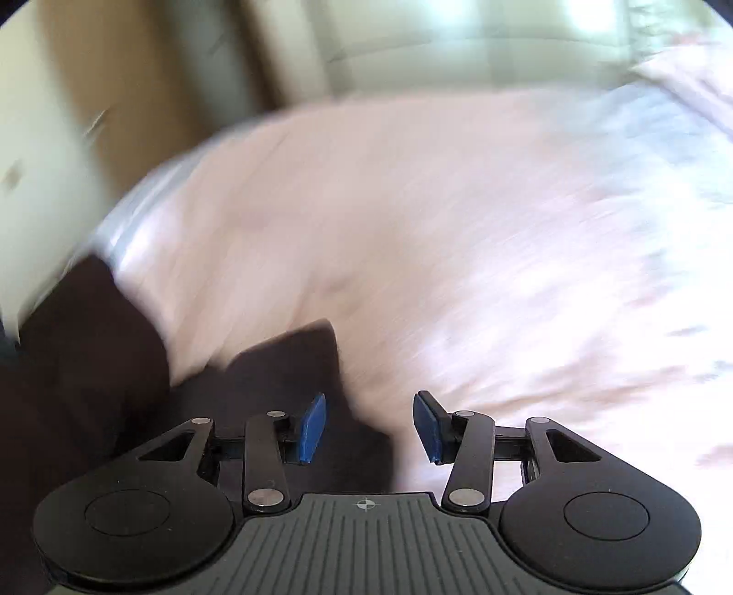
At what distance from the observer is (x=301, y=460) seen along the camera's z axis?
100 millimetres

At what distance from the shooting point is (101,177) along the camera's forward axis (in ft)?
4.681

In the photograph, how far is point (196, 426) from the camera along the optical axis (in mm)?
85

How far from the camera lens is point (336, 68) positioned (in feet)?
5.162

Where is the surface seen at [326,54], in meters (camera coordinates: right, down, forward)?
(-0.190, -1.512, 1.511)

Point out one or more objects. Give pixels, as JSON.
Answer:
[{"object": "bedspread", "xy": [458, 228]}, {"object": "garment", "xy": [293, 361]}]

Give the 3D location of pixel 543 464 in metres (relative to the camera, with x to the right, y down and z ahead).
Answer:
(0.041, 0.032, 0.064)

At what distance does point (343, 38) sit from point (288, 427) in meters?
2.090

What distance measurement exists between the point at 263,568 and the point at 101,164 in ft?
7.146

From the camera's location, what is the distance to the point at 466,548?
1.66 inches

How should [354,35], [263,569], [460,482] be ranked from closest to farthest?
[263,569] → [460,482] → [354,35]

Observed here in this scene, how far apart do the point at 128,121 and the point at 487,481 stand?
2329mm

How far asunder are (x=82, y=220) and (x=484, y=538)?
2126mm

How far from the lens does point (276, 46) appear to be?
4.791 ft

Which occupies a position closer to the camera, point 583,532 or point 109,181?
point 583,532

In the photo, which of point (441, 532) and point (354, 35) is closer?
point (441, 532)

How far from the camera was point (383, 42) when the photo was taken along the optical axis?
4.689ft

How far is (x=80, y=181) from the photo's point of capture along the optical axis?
1.312m
